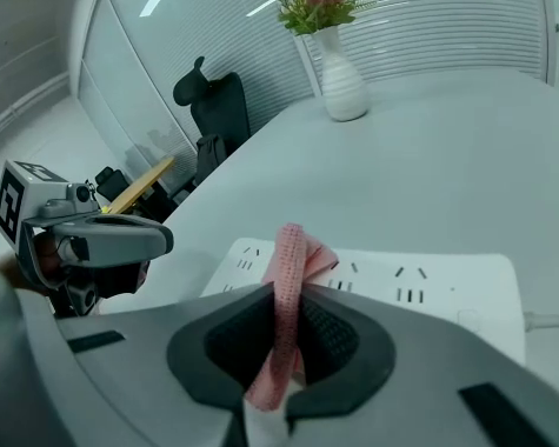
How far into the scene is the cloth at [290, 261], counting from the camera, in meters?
0.097 m, roughly.
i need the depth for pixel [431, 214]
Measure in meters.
0.134 m from the camera.
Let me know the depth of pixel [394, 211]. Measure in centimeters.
I'd estimate 15.7 cm.
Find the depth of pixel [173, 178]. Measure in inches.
74.9 in from the camera.
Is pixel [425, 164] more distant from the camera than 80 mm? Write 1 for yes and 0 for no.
1
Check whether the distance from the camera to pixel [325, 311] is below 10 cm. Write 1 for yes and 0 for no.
1
